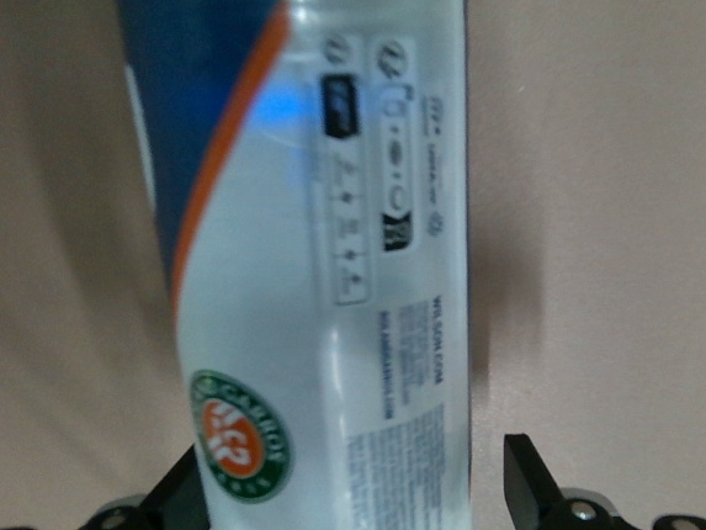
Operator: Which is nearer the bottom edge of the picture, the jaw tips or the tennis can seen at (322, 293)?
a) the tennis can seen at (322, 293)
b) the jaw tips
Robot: b) the jaw tips
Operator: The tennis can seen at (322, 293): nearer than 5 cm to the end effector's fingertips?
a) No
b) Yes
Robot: a) No
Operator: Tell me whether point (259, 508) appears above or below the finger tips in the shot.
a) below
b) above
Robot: a) below
